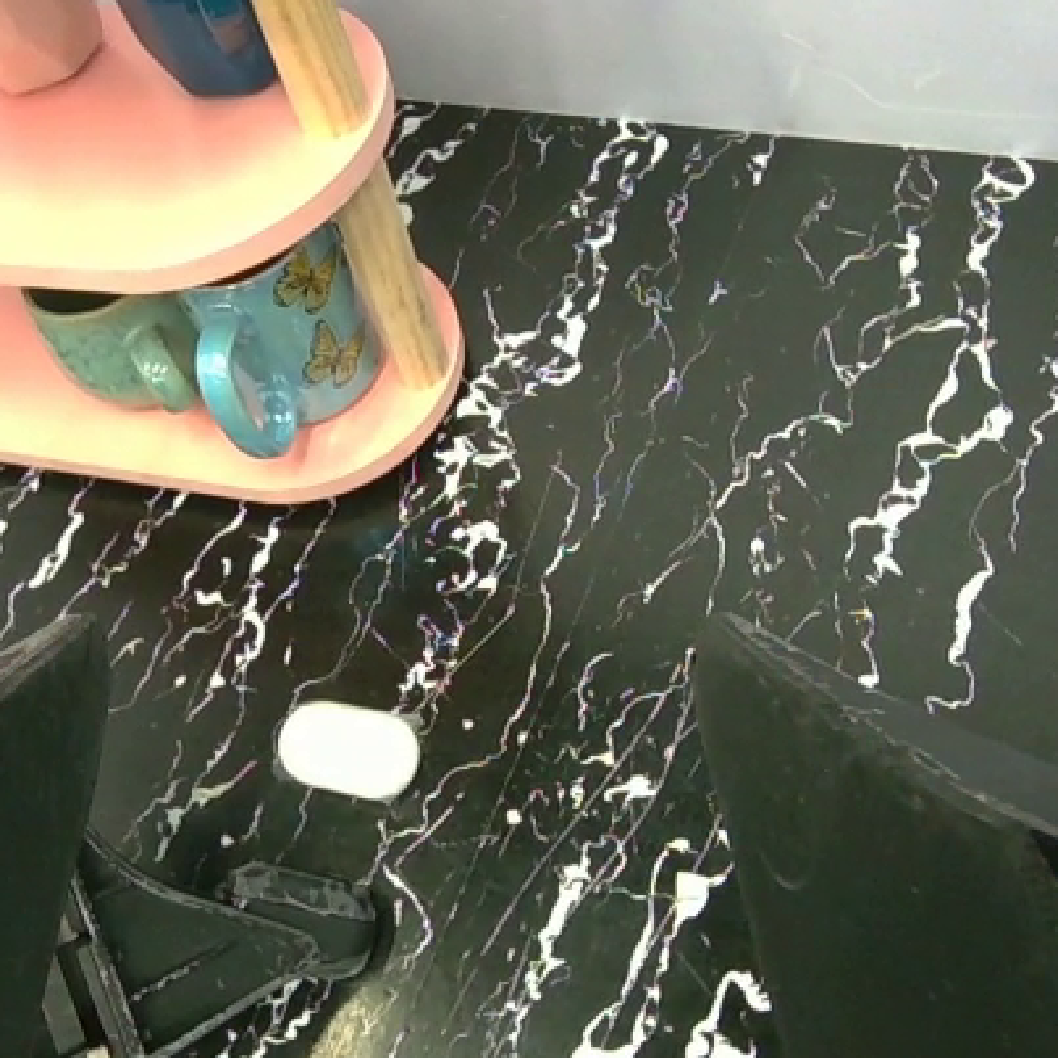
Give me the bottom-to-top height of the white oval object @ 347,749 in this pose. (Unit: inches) 0.9 inches
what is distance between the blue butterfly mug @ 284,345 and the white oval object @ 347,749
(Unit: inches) 7.6 inches
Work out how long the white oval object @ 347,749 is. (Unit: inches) 2.7 inches
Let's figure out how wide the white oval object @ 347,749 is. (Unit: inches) 1.5 inches
